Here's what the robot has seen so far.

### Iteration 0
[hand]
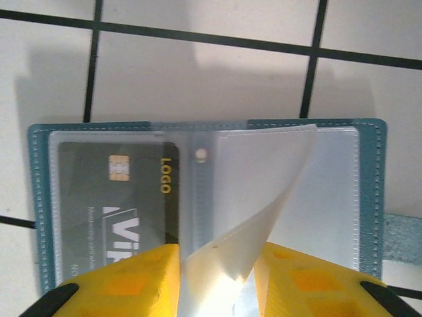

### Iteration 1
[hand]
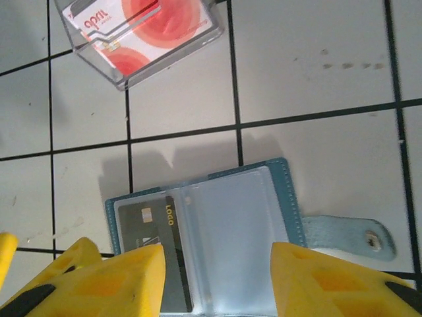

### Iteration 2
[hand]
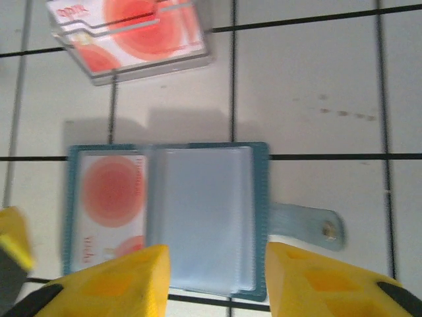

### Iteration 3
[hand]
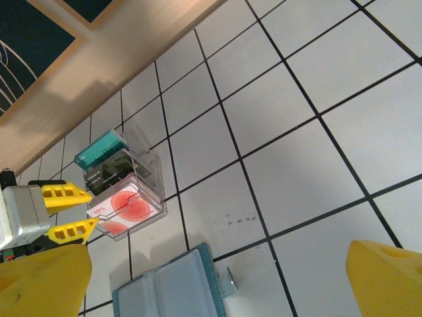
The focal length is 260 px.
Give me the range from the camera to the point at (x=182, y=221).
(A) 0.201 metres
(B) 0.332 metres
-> (B)
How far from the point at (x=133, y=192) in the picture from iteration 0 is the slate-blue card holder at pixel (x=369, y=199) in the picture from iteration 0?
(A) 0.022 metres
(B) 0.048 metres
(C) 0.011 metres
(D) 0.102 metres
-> (D)
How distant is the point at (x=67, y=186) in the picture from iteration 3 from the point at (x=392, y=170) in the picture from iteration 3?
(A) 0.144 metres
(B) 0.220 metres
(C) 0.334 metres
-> (C)
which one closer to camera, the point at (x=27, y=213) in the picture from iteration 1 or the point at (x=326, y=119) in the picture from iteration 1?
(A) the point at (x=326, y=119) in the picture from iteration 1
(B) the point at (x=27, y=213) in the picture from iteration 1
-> (A)
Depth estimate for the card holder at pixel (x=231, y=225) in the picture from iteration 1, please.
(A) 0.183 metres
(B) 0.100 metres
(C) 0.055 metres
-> (A)
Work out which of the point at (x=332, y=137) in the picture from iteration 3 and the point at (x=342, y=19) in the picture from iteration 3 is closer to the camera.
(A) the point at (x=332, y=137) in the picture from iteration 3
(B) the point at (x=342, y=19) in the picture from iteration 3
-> (A)
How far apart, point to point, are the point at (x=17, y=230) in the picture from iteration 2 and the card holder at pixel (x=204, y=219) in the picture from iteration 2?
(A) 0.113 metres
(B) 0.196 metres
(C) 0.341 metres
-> (A)
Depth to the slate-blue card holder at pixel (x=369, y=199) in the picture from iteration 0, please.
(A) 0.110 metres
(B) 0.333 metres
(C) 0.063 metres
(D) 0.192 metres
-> (A)
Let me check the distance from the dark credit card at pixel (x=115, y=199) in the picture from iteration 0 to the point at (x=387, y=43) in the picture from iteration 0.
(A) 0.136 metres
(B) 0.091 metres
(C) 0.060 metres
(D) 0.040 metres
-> (A)
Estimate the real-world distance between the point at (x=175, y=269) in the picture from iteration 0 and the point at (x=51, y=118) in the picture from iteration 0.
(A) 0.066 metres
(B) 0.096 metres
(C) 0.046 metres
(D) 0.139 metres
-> (B)
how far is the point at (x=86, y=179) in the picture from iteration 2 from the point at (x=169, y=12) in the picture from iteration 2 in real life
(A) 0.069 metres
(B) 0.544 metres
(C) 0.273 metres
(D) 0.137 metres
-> (D)
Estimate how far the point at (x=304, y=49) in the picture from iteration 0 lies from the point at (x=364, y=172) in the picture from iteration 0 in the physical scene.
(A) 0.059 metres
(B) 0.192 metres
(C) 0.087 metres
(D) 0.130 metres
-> (A)
